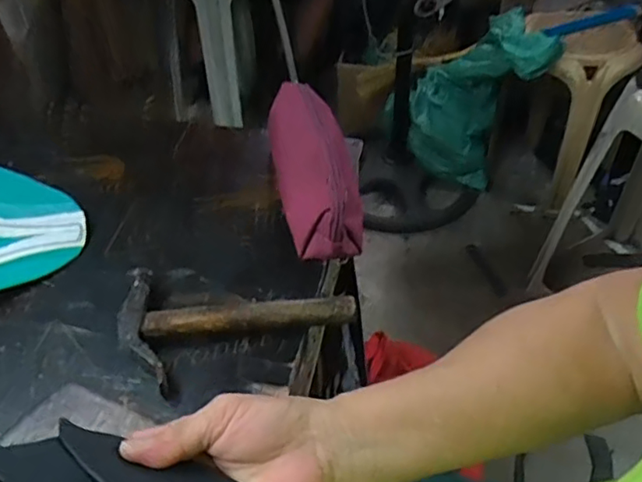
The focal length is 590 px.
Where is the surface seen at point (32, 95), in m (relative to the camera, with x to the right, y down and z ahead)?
(-1.013, -0.510, 2.086)

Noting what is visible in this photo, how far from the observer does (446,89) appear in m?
1.543

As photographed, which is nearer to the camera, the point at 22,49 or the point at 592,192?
the point at 592,192

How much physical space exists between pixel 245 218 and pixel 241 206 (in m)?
0.019

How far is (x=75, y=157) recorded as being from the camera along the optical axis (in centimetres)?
66.7

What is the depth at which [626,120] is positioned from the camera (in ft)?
3.282

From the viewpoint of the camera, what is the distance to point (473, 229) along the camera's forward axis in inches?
63.15

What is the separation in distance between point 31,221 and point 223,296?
0.215 meters

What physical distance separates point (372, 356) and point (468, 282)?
456 millimetres

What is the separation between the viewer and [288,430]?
0.332m

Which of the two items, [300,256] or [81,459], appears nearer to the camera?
[81,459]

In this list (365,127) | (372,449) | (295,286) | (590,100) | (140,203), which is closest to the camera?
(372,449)

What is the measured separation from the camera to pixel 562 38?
4.383 ft

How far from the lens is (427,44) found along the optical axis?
71.75 inches

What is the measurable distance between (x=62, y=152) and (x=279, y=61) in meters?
1.514

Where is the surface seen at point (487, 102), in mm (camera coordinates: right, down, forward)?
(428, -356, 1531)

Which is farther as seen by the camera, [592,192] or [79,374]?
[592,192]

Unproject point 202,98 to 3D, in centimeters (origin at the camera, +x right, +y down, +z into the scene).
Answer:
(-43.0, -51.8, 216.5)

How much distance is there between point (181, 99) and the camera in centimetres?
221.8

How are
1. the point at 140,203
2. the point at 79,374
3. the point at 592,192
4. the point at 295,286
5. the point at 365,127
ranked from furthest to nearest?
the point at 365,127, the point at 592,192, the point at 140,203, the point at 295,286, the point at 79,374

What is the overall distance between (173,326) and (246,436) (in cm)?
16.0

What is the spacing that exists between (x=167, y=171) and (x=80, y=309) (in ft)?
0.645

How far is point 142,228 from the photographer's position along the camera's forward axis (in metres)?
0.574
